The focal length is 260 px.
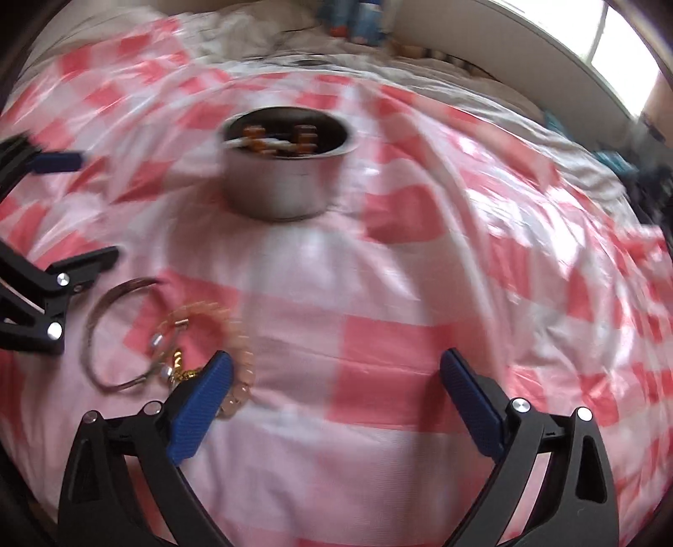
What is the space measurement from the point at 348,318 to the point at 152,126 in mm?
293

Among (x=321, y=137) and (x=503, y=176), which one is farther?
(x=503, y=176)

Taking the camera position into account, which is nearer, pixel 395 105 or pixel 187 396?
pixel 187 396

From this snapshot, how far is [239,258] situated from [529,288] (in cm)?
21.9

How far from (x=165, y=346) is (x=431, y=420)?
0.133 meters

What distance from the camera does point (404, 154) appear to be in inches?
9.73

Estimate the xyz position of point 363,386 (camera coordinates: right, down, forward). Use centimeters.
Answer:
(1.2, 4.9, 11.4)

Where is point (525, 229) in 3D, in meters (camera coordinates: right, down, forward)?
(0.183, -0.051, 0.201)

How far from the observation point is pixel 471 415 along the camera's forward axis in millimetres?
77

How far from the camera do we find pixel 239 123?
0.520 feet

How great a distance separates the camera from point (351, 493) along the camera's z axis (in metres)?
0.079

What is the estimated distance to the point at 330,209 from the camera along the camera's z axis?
0.181 metres

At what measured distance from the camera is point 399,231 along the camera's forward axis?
0.173 metres

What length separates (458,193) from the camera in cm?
19.9

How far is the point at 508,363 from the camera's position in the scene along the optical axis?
0.459ft

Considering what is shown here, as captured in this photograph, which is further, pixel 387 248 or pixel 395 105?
pixel 395 105

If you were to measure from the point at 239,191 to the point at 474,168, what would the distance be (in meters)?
0.274

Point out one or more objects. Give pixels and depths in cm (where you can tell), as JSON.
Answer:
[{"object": "peach beaded bracelet", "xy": [242, 349]}, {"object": "thin metal bangle", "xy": [95, 336]}, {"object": "gold chain", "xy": [184, 372]}, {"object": "window", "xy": [622, 38]}, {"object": "round metal tin", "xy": [286, 185], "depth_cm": 14.6}, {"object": "checked plastic cover", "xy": [420, 294], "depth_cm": 13.6}]
